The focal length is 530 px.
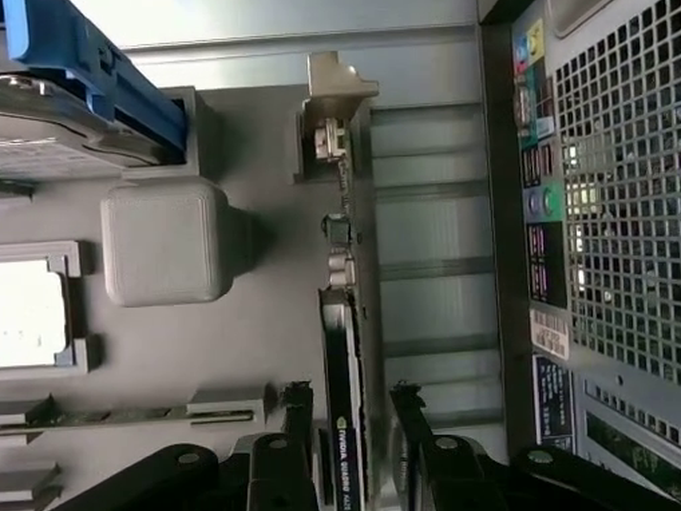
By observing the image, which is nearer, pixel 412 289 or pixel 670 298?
pixel 670 298

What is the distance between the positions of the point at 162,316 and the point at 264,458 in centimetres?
17.6

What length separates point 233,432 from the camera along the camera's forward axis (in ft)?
0.849

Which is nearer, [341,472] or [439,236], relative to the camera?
[341,472]

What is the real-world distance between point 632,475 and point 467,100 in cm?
17.9

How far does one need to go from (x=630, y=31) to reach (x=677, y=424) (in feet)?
0.393

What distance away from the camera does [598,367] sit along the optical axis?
19.9cm

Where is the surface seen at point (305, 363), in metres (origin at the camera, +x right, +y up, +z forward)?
(-0.017, -0.054, 0.263)

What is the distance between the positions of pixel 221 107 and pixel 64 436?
18.3 centimetres

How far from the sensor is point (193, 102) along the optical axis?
0.717 feet

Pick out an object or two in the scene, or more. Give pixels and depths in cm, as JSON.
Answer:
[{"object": "gpu", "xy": [344, 361], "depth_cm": 18.9}]

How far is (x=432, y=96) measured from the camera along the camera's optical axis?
10.41 inches

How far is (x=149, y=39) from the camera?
262mm

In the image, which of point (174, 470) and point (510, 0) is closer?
point (174, 470)

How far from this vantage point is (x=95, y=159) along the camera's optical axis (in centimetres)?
19.2

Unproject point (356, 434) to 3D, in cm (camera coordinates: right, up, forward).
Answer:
(0.6, -6.4, 19.1)

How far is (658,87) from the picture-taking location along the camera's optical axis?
152 millimetres

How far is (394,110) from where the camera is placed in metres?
0.265
